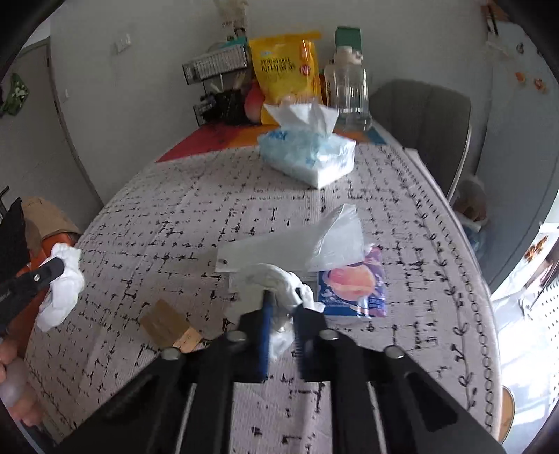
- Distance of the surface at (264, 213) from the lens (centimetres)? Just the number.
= 27.4
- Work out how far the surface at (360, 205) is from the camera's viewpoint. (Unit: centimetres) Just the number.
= 26.2
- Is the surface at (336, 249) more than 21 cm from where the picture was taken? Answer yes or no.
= no
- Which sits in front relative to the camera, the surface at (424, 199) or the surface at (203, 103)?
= surface at (424, 199)
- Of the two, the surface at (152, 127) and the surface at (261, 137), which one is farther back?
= surface at (152, 127)
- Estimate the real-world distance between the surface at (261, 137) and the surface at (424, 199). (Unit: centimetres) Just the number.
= 27.9
